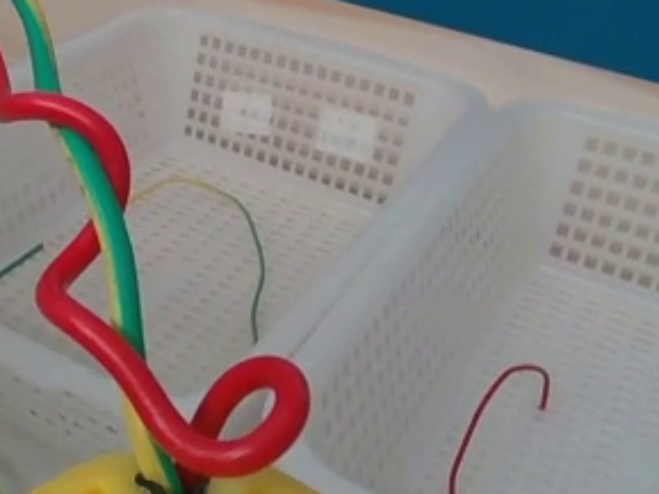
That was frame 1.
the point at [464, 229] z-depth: 0.491 m
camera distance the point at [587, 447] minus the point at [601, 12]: -0.071 m
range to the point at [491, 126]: 0.536 m
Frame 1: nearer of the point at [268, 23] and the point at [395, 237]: the point at [395, 237]
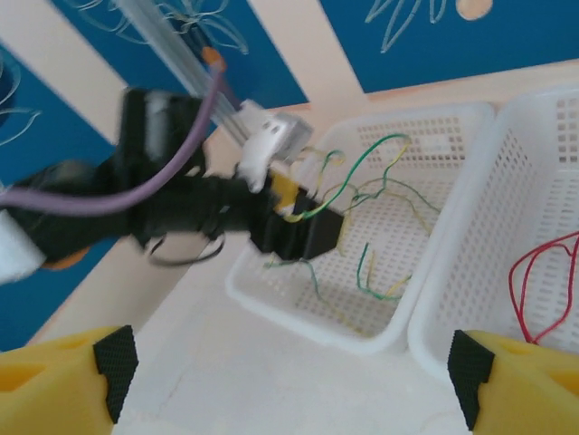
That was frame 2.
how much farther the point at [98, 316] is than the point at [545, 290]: 0.374 m
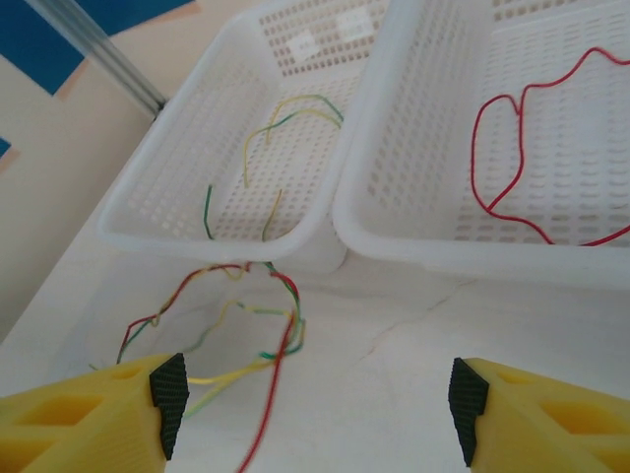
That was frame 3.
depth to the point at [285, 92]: 0.527 m
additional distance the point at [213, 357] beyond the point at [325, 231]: 0.113 m
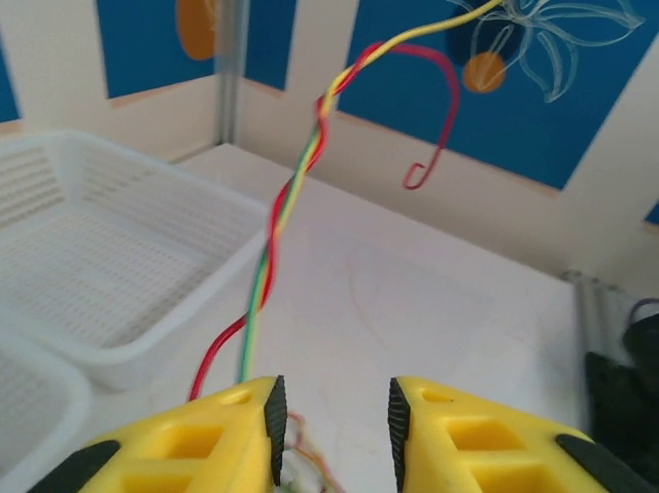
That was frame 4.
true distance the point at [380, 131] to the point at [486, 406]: 0.708 m
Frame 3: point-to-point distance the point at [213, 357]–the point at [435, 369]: 0.200 m
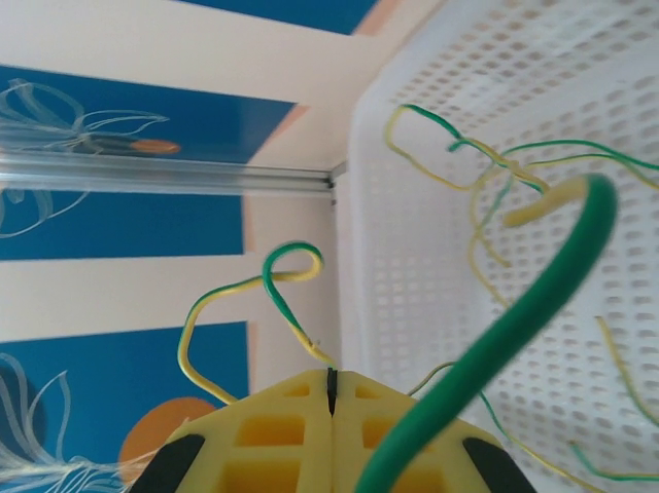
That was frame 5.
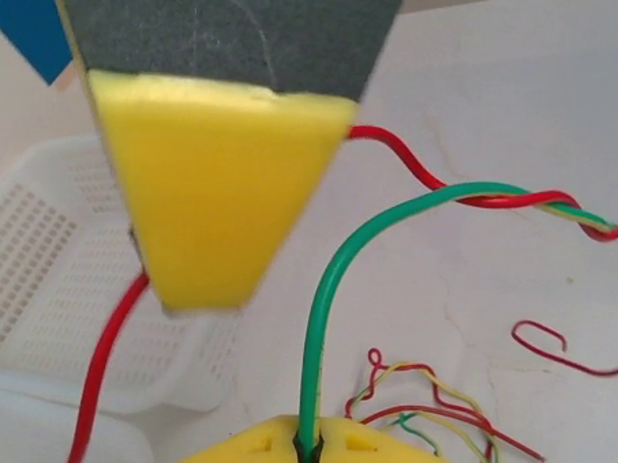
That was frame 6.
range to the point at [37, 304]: 0.563 m
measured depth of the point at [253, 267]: 0.081 m
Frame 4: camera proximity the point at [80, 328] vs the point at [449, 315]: the point at [80, 328]
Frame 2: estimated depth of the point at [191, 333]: 0.618 m
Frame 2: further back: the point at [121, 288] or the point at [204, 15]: the point at [121, 288]
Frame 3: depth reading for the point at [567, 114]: 0.301 m
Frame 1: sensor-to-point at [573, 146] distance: 0.564 m
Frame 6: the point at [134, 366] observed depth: 0.458 m
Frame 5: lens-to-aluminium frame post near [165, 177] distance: 0.609 m
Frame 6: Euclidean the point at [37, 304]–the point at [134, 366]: 0.178 m
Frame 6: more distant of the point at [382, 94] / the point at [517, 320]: the point at [382, 94]
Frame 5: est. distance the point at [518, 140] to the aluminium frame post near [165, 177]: 0.495 m
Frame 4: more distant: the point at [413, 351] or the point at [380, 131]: the point at [380, 131]
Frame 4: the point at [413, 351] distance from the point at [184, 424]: 0.442 m
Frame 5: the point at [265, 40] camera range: 0.298 m
